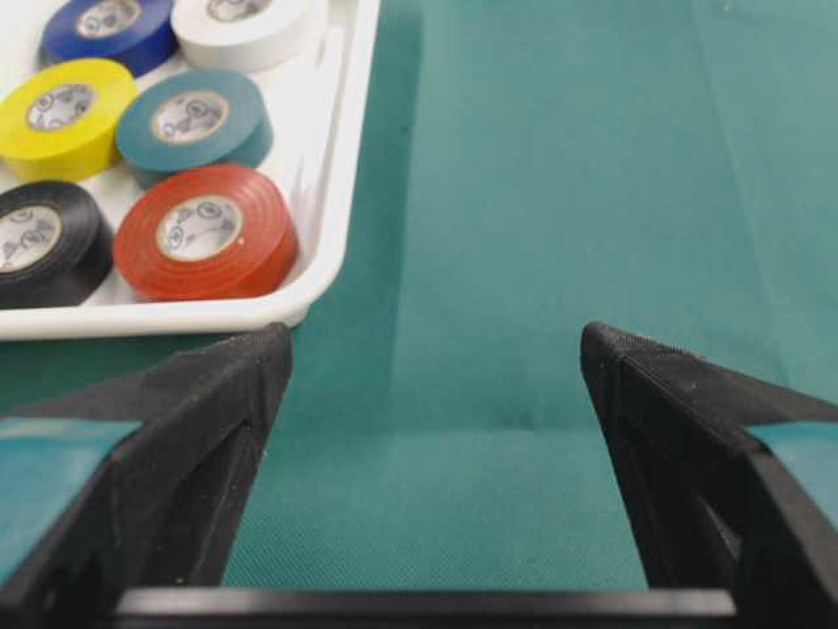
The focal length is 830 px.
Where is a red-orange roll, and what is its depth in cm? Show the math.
Pixel: (211, 235)
Edges: (117, 235), (294, 228)
Apparent span = √((294 − 117)² + (235 − 228)²) = 177 px
Real span ≈ 7.6 cm
Depth = focal length × real span ÷ apparent span = 830 × 7.6 ÷ 177 = 35.6 cm
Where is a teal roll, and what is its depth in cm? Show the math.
Pixel: (202, 117)
Edges: (117, 138), (267, 111)
Apparent span = √((267 − 117)² + (138 − 111)²) = 152 px
Real span ≈ 7.2 cm
Depth = focal length × real span ÷ apparent span = 830 × 7.2 ÷ 152 = 39.3 cm
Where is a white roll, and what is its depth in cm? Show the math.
Pixel: (245, 36)
Edges: (177, 36), (322, 36)
Apparent span = 322 − 177 = 145 px
Real span ≈ 7.7 cm
Depth = focal length × real span ÷ apparent span = 830 × 7.7 ÷ 145 = 44.1 cm
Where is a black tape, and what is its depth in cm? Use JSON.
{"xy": [73, 267], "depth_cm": 35.0}
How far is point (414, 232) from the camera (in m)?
0.360
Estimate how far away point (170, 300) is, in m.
0.332
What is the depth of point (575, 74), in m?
0.408
